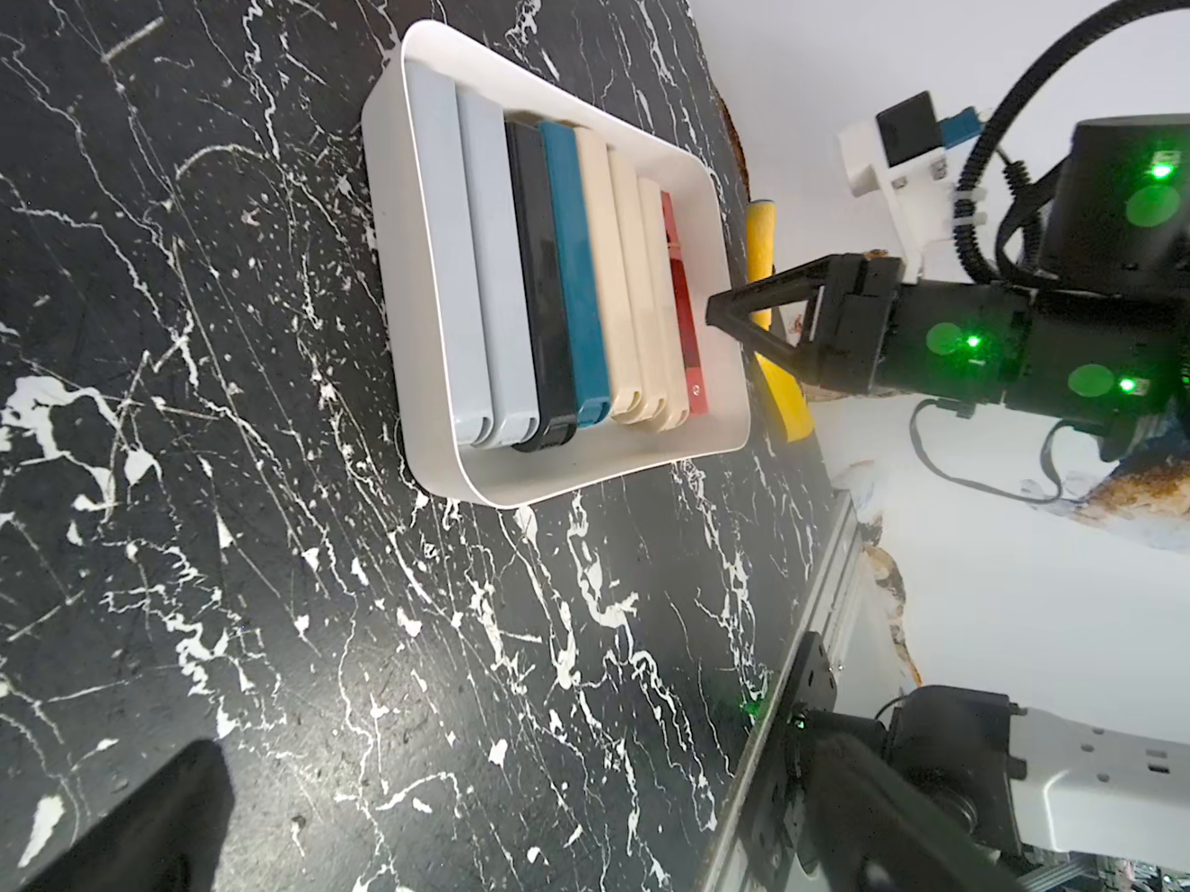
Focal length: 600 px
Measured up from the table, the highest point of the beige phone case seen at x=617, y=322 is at 0.042 metres.
